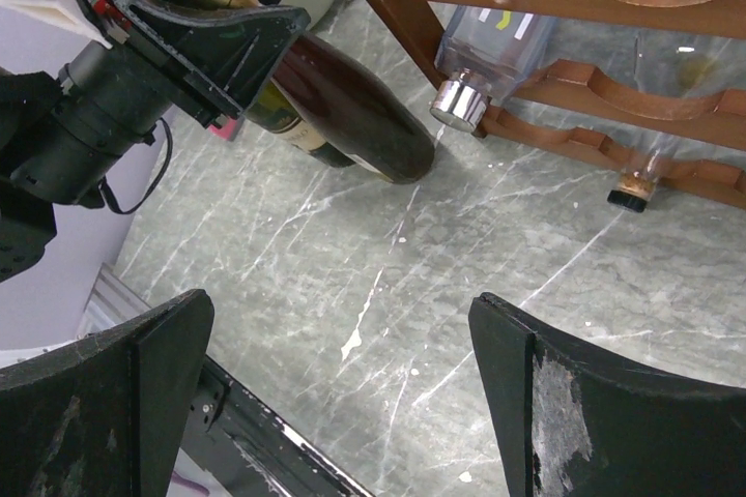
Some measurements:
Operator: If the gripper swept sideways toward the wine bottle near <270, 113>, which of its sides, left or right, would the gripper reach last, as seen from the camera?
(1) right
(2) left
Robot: (2) left
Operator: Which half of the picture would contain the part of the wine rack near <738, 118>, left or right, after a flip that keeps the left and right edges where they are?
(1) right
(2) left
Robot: (1) right
